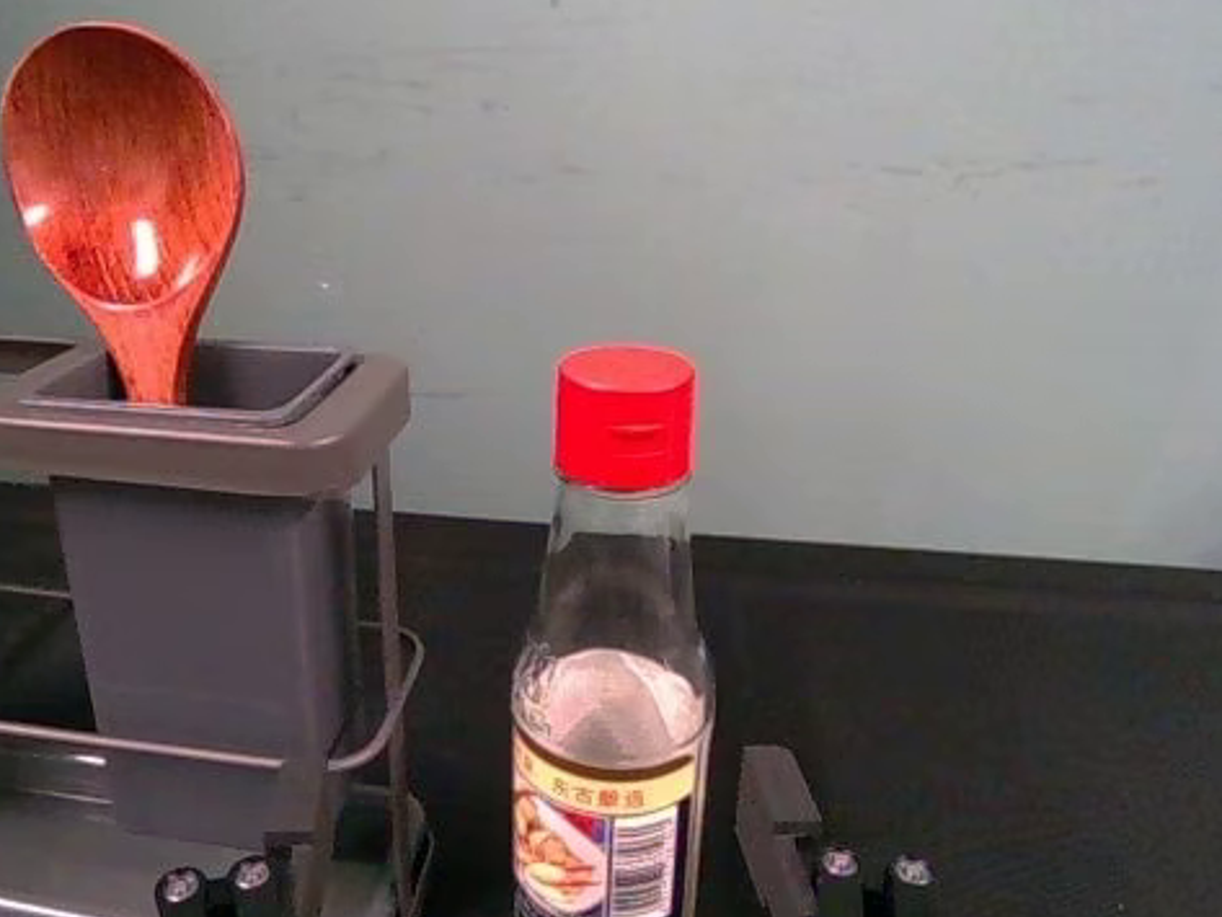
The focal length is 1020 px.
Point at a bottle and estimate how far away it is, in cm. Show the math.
Location: (611, 786)
Opposite edges: (515, 676), (711, 676)
Apparent span = 711 - 515 = 196 px
Real span: about 4.4 cm
Distance from the camera = focal length * real span / apparent span = 1020 * 4.4 / 196 = 22.9 cm
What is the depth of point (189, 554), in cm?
22.1
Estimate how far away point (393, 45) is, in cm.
73.7
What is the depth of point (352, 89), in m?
0.753
